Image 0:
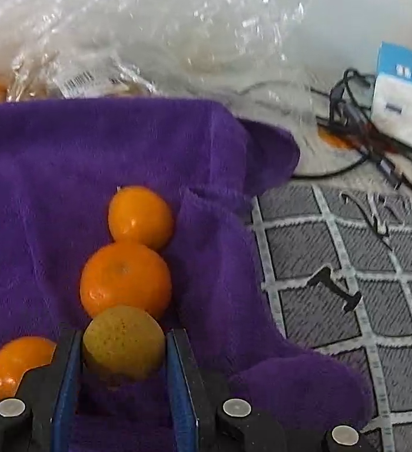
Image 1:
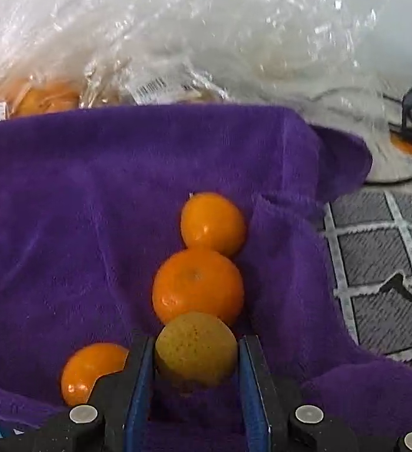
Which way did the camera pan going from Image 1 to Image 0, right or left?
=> Right.
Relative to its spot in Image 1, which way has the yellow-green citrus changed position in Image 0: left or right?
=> Left.
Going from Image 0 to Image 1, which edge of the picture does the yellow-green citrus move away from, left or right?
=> Left.
